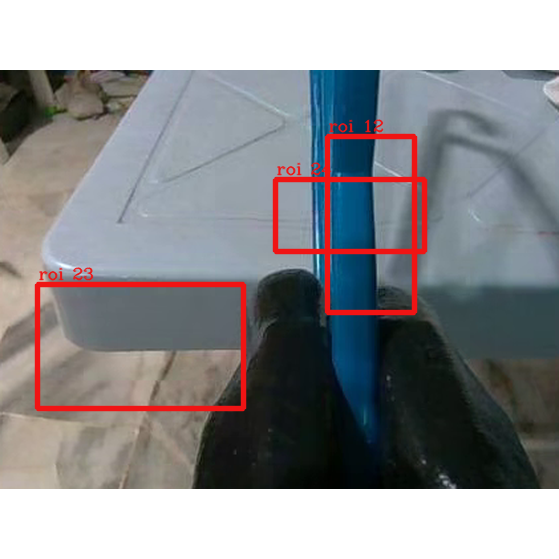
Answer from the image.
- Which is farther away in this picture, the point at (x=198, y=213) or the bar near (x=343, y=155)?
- The point at (x=198, y=213)
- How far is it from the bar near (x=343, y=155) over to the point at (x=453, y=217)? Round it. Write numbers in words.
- Sixteen centimetres
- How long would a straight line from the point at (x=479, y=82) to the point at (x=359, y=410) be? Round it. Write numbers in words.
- Thirty-two centimetres
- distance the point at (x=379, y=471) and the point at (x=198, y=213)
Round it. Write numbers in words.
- Seventeen centimetres
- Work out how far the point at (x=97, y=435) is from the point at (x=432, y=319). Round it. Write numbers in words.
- One hundred four centimetres
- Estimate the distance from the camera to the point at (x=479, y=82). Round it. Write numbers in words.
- Thirty-three centimetres
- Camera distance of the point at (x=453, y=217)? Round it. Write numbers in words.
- Twenty-two centimetres
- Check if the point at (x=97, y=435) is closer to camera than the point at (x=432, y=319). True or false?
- False
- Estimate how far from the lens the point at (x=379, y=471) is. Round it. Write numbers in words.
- Six centimetres
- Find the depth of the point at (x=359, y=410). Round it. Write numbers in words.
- Seven centimetres
